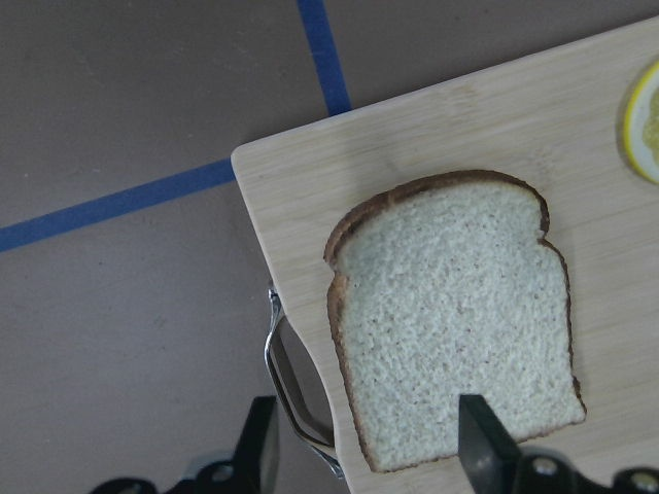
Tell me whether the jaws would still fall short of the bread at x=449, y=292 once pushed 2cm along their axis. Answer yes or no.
yes
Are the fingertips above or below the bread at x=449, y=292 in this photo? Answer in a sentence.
In the photo, the fingertips are below the bread at x=449, y=292.
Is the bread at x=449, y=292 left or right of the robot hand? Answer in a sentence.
To line up with the bread at x=449, y=292, the gripper must shift right.
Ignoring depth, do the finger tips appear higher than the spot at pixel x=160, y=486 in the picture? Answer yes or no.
Yes.
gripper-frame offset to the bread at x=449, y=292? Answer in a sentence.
The fingertips will meet the bread at x=449, y=292 after a gripper-frame move of 3.8cm right, 3.3cm up and 4.7cm forward.
